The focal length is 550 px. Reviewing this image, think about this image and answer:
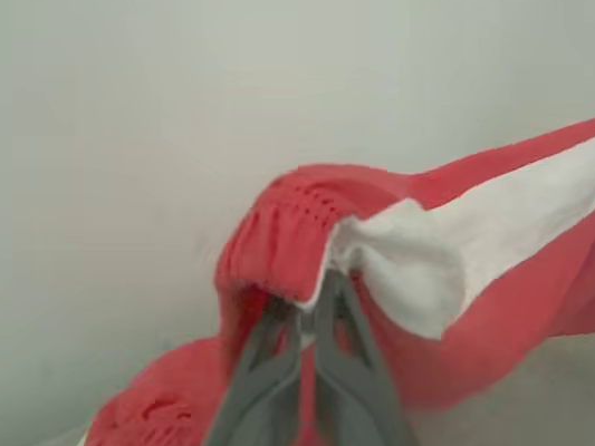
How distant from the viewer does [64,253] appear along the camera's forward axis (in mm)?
337

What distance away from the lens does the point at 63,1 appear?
0.278m

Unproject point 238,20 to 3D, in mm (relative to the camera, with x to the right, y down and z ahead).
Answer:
(-36, -125, 341)

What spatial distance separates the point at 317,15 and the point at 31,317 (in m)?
0.272

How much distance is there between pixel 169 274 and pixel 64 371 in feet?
0.318

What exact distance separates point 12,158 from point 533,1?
0.465 m

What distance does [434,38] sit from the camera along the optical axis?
45.6 cm

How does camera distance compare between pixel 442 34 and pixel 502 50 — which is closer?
pixel 442 34

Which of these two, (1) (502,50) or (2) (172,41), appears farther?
(1) (502,50)

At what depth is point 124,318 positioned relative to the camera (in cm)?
38.6

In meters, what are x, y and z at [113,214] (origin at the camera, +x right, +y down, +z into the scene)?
(-0.116, -0.005, 0.347)

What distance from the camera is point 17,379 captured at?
0.354 meters

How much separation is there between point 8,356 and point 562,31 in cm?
57.7

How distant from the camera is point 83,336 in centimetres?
37.1

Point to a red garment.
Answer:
(521, 220)

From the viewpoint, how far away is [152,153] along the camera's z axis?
345 millimetres

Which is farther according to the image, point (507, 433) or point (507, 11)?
point (507, 11)

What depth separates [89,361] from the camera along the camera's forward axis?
1.260 feet
